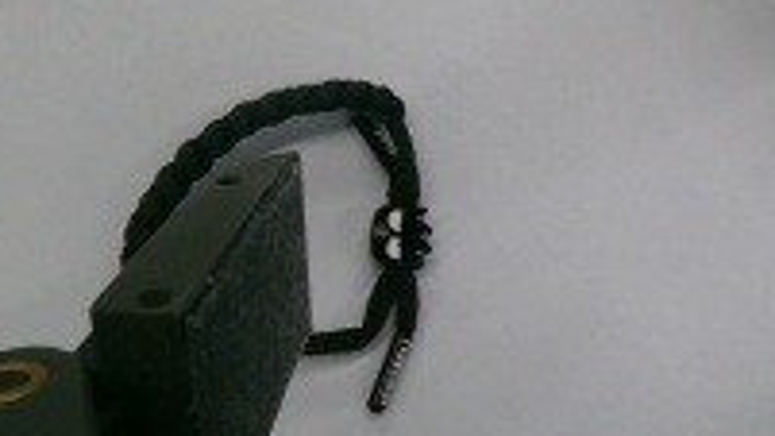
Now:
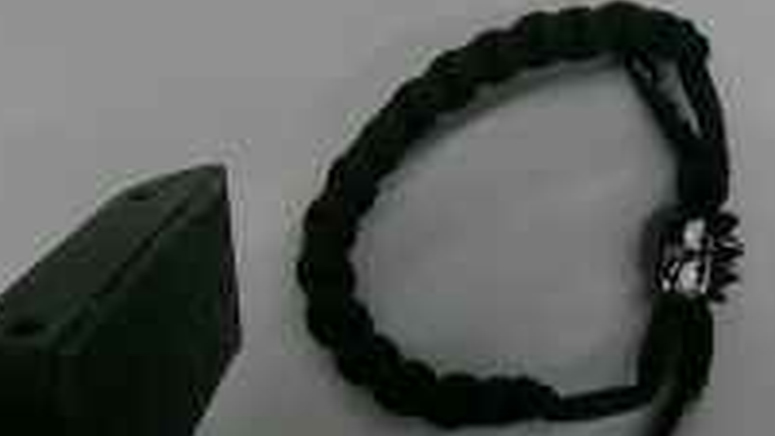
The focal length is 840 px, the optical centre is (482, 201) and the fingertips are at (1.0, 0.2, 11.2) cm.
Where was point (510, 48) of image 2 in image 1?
[262, 112]
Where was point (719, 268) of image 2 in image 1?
[414, 239]
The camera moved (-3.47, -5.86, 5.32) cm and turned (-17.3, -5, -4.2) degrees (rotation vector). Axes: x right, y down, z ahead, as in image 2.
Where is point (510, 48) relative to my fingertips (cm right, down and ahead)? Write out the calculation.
Match in image 1: (262, 112)
Lens distortion: small
Without the rotation = (262, 112) rotated by (17.3, 5, 4.2) degrees = (341, -172)
Shift in y = -172 - 48 = -220 px
Pixels from centre = -172 - 201 = -373 px
Depth = (focal length × move down - pixels from centre × move ahead) / shift = (840 × (-5.86) - (-373) × 5.32) / (-220) = (-4922.4 - (-1984.36)) / (-220) = -2938.04 / (-220) = 13.4 cm
Right of the camera = (x - centre x) × depth / focal length = (510 - 482) × 13.4 / 840 = 0.4 cm
Down from the camera = (y - centre y) × depth / focal length = (48 - 201) × 13.4 / 840 = -2.4 cm
From the fingertips = (right, down, depth) - fingertips = (0.4, -2.4, 13.4) - (1.0, 0.2, 11.2) = (-0.6, -2.6, 2.2) cm
If I closed now, would that point be between the fingertips? no
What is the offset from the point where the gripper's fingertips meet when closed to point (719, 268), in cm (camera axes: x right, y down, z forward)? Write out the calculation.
Match in image 1: (414, 239)
Lens distortion: small
Without the rotation = (414, 239) rotated by (17.3, 5, 4.2) degrees = (494, -22)
Shift in y = -22 - 268 = -290 px
Pixels from centre = -22 - 201 = -223 px
Depth = (focal length × move down - pixels from centre × move ahead) / shift = (840 × (-5.86) - (-223) × 5.32) / (-290) = (-4922.4 - (-1186.36)) / (-290) = -3736.04 / (-290) = 12.9 cm
Right of the camera = (x - centre x) × depth / focal length = (719 - 482) × 12.9 / 840 = 3.6 cm
Down from the camera = (y - centre y) × depth / focal length = (268 - 201) × 12.9 / 840 = 1.0 cm
From the fingertips = (right, down, depth) - fingertips = (3.6, 1.0, 12.9) - (1.0, 0.2, 11.2) = (2.6, 0.8, 1.7) cm
If I closed now, would that point be between the fingertips? maybe
